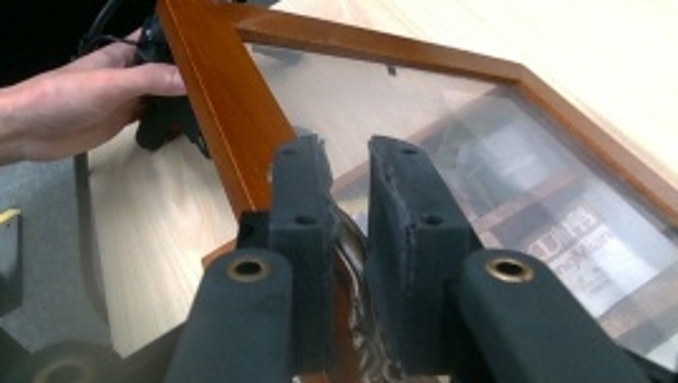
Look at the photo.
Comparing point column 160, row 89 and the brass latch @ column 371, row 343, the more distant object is point column 160, row 89.
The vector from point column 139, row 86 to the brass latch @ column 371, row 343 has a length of 28.6 centimeters.
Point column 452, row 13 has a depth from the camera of 42.3 centimeters.
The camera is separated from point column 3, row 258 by 151.3 centimeters.
